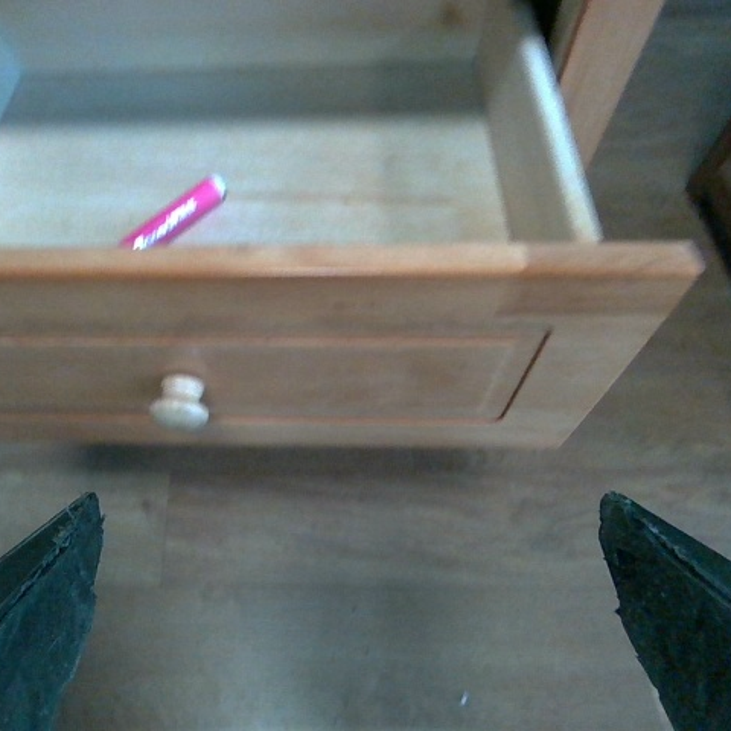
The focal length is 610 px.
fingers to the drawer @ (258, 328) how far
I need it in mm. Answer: 134 millimetres
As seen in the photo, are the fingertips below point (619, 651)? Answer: no
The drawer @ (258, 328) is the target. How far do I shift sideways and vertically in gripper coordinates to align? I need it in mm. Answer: left by 20 millimetres, down by 29 millimetres
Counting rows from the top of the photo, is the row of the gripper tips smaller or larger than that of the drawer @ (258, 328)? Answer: larger
